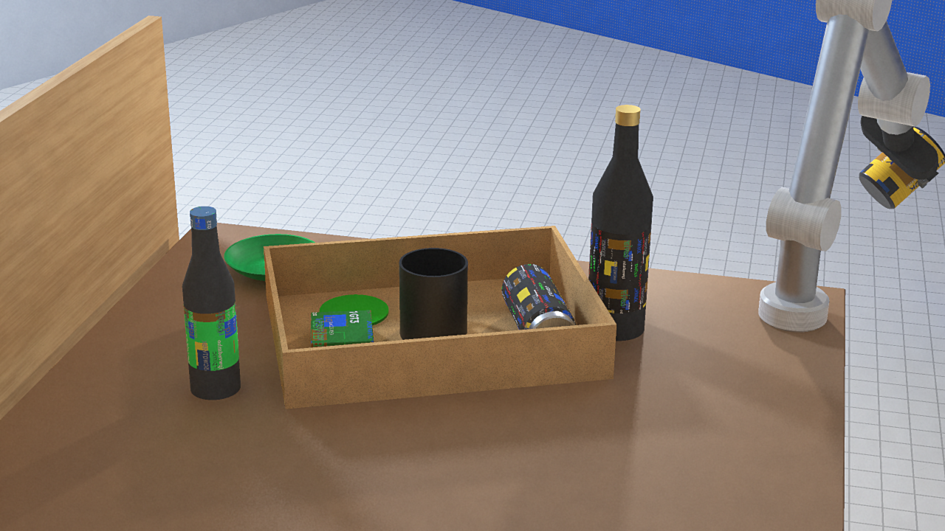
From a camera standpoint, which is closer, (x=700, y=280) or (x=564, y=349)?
(x=564, y=349)

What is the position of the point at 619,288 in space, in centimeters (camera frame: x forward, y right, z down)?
(188.0, 18.6, 2.9)

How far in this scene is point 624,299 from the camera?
74.28 inches

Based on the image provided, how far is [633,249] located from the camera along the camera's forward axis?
1.859m

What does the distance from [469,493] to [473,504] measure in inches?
0.83

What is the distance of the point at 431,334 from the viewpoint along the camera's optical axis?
6.139 feet

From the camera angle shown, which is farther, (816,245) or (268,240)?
(268,240)

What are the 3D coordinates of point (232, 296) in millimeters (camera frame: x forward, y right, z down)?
(1733, -279, 36)

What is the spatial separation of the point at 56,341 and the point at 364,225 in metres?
1.897

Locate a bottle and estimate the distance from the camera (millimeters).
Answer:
[622,230], 1845 millimeters

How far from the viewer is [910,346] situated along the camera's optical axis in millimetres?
3233

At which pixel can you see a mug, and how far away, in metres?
[433, 293], 1.847 metres

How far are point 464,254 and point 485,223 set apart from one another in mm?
1773

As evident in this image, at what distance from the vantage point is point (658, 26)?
16.936ft

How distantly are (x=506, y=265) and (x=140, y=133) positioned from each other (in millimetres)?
551

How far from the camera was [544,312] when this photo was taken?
6.032 ft

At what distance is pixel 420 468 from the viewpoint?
1638 millimetres

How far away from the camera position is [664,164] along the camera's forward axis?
419.4cm

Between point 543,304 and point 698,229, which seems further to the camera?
point 698,229
